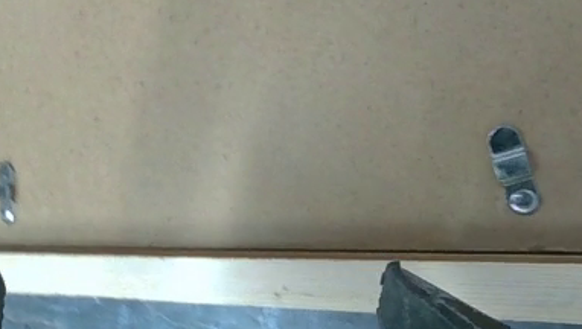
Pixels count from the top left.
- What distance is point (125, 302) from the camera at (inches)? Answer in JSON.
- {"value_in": 9.1}
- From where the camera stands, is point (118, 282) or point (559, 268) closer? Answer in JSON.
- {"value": "point (559, 268)"}
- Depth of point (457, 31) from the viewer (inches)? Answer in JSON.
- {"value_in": 7.0}
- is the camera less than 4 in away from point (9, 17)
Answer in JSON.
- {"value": false}
